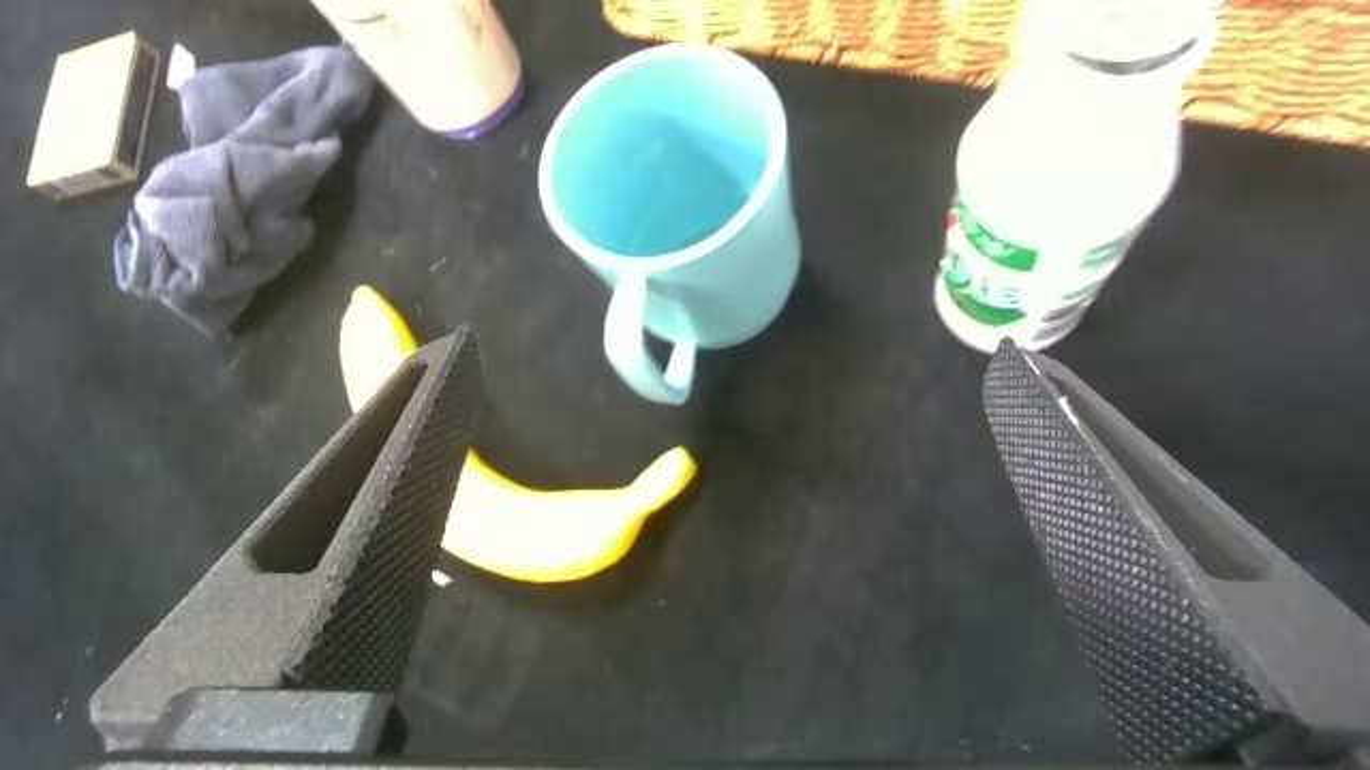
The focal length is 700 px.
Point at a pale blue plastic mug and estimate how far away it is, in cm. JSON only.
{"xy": [664, 170], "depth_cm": 26.4}
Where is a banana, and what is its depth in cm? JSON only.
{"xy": [540, 535], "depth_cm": 25.6}
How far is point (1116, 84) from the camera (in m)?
0.139
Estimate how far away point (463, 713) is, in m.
0.275
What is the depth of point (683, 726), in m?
0.251
